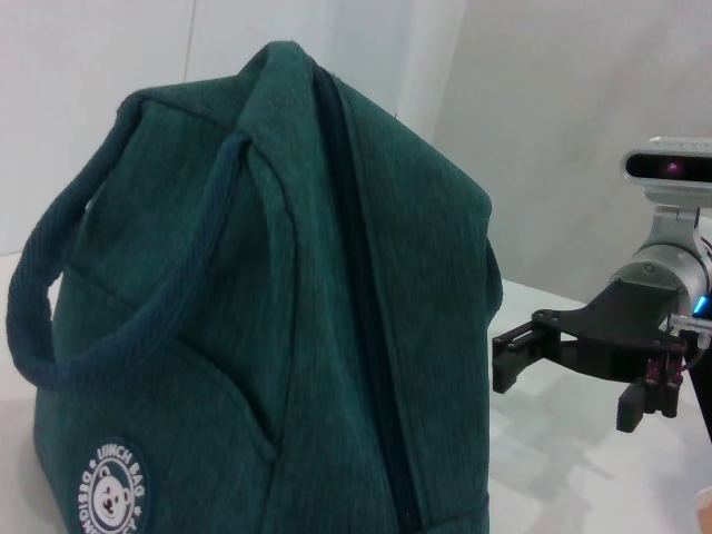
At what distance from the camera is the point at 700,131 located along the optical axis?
1337 mm

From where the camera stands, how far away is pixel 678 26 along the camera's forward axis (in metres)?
1.319

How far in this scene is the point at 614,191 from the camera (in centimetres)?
138.9

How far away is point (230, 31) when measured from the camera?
0.729 meters

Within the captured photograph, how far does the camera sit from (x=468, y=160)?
1.441 m

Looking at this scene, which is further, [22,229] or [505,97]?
[505,97]

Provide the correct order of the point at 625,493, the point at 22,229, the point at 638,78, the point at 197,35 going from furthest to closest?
the point at 638,78
the point at 197,35
the point at 22,229
the point at 625,493

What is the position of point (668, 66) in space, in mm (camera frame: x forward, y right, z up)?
(1333, 621, 397)

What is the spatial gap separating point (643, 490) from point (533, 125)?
1082mm

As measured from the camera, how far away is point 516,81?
1.398 m

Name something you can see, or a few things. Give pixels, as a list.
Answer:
- round white logo [115,486]

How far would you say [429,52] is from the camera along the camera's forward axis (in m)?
1.292

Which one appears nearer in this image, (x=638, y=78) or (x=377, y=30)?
(x=377, y=30)

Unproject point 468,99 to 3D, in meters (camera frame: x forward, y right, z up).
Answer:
(1.423, 0.251, 0.357)

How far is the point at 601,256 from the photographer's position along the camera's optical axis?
141.2 cm

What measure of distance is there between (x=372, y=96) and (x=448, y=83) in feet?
1.212

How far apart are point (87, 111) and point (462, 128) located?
98.1 centimetres

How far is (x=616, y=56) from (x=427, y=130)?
39.2cm
